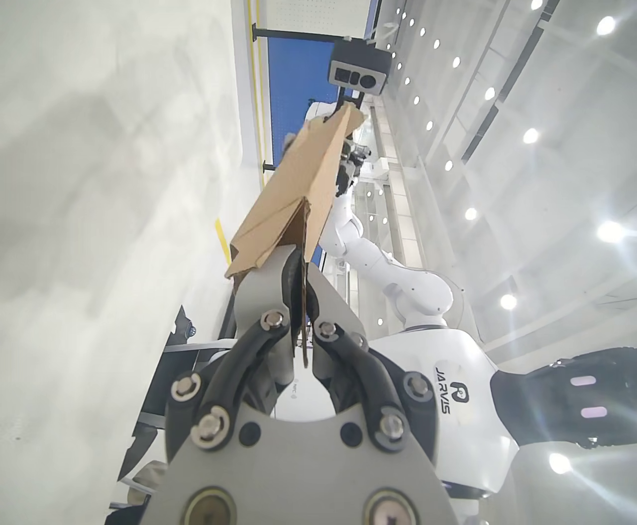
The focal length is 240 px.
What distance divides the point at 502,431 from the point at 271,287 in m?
0.515

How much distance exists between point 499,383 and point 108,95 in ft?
2.229

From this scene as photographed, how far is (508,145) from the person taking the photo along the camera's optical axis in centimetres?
368.5

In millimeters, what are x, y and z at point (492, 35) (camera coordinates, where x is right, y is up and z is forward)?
(3138, 3867, 3530)

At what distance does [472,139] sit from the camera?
14.253 feet

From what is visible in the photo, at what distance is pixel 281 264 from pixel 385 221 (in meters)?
6.099

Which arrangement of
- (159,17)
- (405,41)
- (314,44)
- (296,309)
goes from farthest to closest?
(405,41), (314,44), (159,17), (296,309)

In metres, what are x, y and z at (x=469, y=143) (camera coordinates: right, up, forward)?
(3.170, 2.376, 4.400)

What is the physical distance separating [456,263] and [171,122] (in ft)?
17.022

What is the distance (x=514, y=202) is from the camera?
3.650 metres

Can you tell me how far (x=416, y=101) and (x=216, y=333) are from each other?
20.840ft

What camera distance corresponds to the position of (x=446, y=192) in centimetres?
487.0

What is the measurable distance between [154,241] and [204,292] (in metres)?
1.769

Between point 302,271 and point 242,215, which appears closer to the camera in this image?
point 302,271

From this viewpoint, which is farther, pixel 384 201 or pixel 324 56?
pixel 384 201

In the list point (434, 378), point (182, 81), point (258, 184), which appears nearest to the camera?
point (182, 81)

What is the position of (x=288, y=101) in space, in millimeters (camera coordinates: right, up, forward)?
(-178, 1907, 2678)

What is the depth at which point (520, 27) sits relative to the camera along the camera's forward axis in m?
3.096

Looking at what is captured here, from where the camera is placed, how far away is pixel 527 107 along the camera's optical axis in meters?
3.306

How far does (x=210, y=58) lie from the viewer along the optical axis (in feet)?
1.163

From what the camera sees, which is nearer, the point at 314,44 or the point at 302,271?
the point at 302,271

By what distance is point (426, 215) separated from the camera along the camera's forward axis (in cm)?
513.4

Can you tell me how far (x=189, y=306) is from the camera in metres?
1.678
